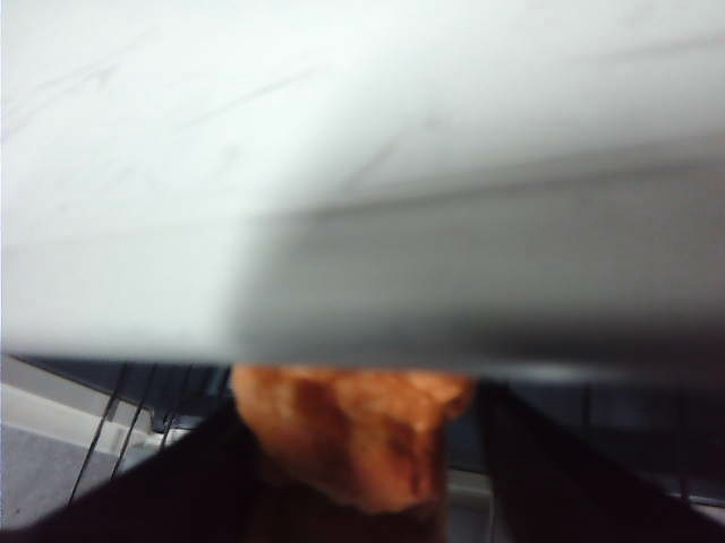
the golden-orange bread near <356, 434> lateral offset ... Left 0.004 meters.
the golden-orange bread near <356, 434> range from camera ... 0.085 meters.
